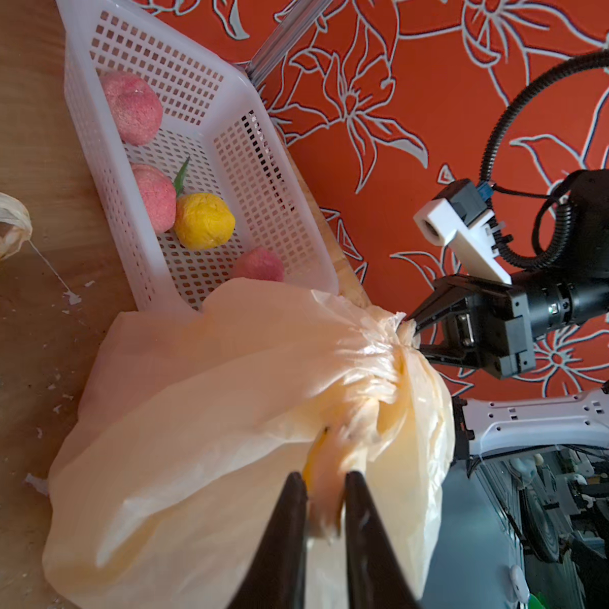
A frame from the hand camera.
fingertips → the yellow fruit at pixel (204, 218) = 34.4 cm
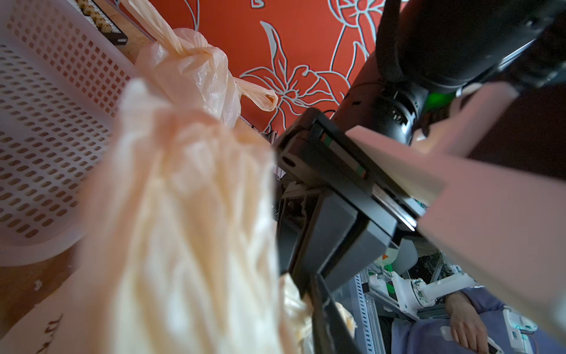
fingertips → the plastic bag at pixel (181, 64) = 35.9 cm
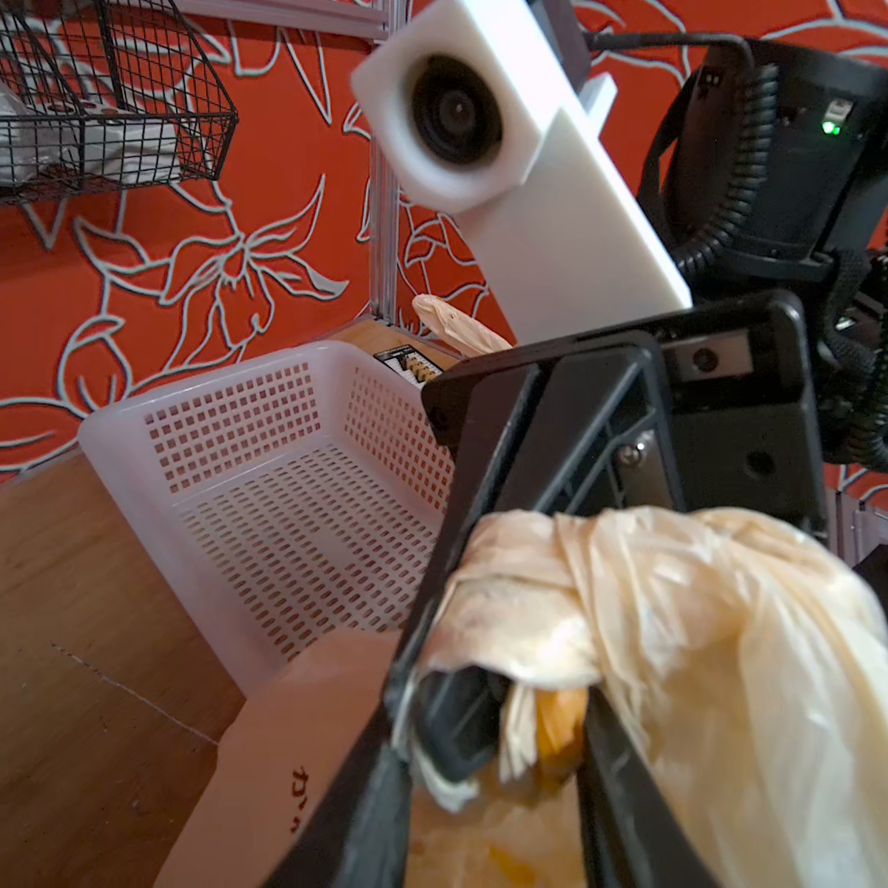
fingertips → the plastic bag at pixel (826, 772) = 5.3 cm
